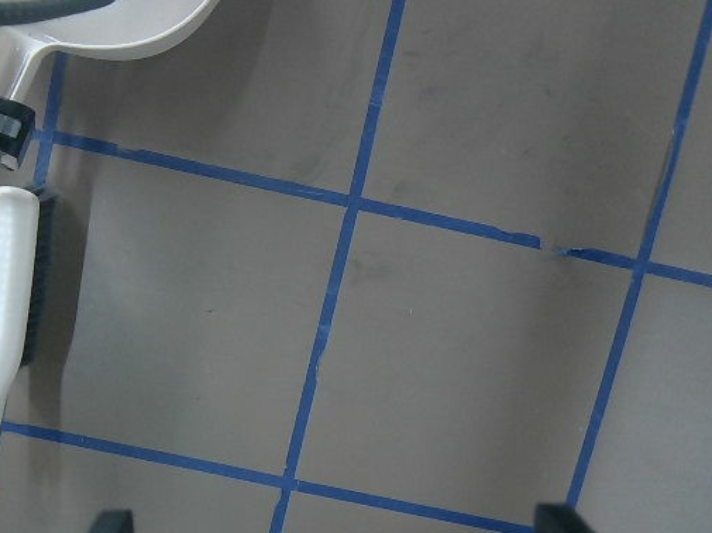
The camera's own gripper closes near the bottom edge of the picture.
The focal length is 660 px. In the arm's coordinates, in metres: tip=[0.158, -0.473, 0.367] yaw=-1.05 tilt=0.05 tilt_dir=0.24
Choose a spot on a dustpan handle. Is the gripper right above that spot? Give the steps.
Dustpan handle: pixel (14, 55)
Going straight down, the gripper lands at: (292, 326)
Gap right in the picture ≈ -0.188 m
Gap up in the picture ≈ 0.200 m
Picture right, in the arm's axes = (cos(yaw), sin(yaw)) = (cos(-1.05), sin(-1.05)) = (0.498, -0.867)
Picture up, in the arm's axes = (-sin(yaw), cos(yaw)) = (0.867, 0.498)
Move = gap right * picture right + gap up * picture up = -0.188 * (0.498, -0.867) + 0.200 * (0.867, 0.498) = (0.080, 0.263) m
New position = tip + move = (0.158, -0.473) + (0.080, 0.263) = (0.238, -0.210) m
Length of the move = sqrt(0.080^2 + 0.263^2) = 0.275 m
Lined up (within 0.02 m)? 0.275 >= 0.02, so no
